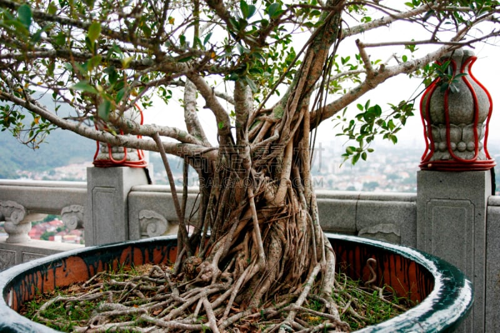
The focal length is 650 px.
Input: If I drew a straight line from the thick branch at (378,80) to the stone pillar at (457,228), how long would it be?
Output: about 63.0 centimeters
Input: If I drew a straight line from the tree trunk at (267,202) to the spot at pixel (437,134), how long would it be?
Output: about 68.7 centimeters
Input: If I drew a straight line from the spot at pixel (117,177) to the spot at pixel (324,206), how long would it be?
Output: about 81.5 centimeters
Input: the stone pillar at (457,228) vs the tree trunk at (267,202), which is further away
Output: the stone pillar
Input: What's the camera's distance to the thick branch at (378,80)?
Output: about 149.2 centimeters
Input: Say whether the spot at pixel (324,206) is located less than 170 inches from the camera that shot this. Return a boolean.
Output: true
